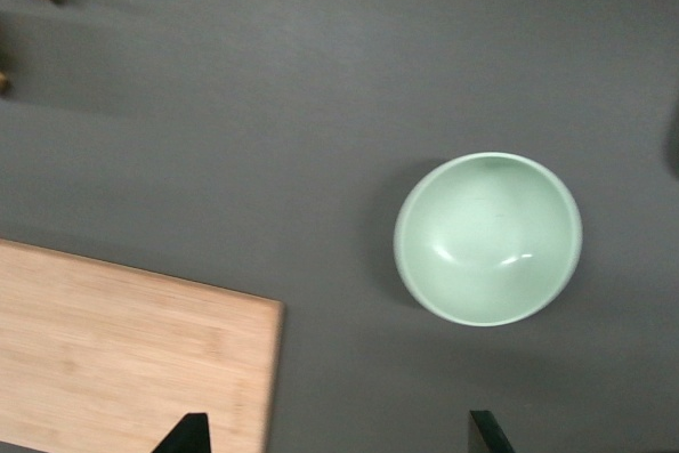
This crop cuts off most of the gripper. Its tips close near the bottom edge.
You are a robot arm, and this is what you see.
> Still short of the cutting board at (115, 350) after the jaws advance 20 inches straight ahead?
no
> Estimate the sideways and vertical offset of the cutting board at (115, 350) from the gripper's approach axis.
left 0.247 metres, down 0.042 metres
